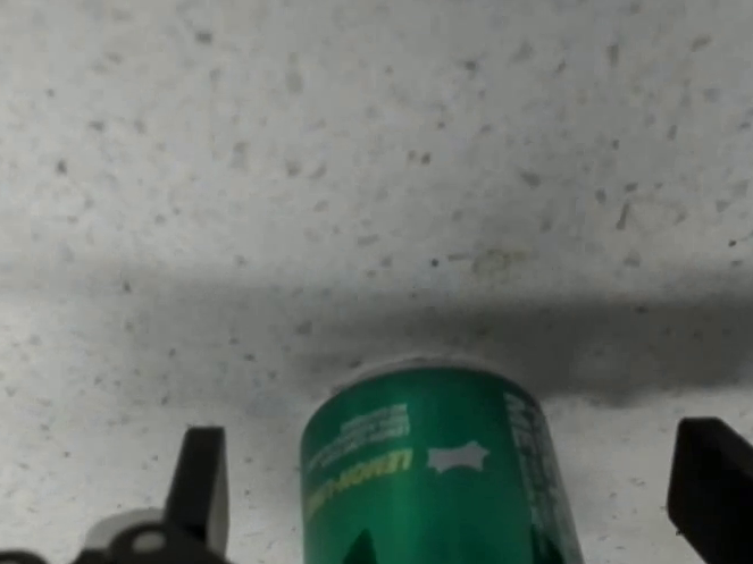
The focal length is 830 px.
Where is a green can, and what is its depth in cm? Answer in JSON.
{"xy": [438, 472], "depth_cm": 15.8}
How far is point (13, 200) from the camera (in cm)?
14.4
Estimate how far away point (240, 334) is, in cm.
17.2
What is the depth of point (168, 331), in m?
0.172
